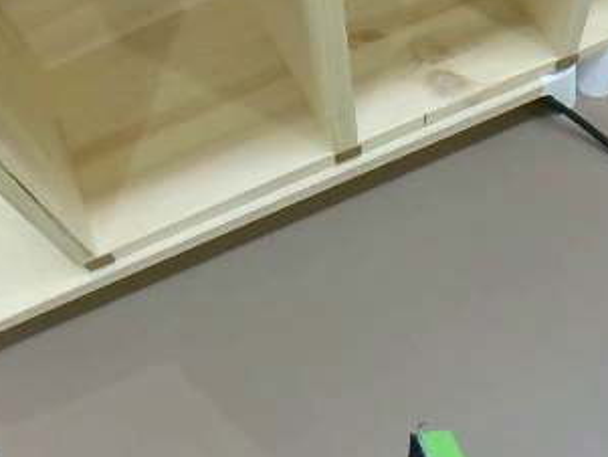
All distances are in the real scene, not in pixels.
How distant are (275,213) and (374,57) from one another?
0.460 feet

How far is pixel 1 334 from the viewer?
549mm

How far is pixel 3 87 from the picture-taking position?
41.5 centimetres

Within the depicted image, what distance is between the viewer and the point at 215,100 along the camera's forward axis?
0.541 metres

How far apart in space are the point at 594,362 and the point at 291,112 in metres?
0.284

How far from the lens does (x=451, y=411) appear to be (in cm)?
49.0

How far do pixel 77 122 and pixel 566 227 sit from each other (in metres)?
0.383

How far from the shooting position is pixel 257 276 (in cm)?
54.5

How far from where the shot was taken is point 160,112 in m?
0.542

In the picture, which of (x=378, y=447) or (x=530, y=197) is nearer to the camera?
(x=378, y=447)

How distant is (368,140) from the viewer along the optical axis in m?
0.508

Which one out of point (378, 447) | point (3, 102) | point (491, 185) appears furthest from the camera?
point (491, 185)

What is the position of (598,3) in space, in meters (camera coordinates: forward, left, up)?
(0.530, -0.234, 0.177)

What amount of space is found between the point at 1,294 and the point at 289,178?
232 mm

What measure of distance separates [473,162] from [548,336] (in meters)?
0.148

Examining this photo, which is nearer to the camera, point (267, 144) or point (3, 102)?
point (3, 102)

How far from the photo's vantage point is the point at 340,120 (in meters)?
0.474

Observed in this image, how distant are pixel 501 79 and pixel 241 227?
22.6cm

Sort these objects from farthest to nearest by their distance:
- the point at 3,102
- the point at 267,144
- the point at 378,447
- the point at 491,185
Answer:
the point at 491,185 → the point at 267,144 → the point at 378,447 → the point at 3,102

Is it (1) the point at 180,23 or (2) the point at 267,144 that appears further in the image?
(1) the point at 180,23

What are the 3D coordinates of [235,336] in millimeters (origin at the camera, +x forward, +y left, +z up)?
(528, 50, -79)

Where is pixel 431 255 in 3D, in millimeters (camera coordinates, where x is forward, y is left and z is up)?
(537, -94, -20)

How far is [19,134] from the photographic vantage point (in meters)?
0.419
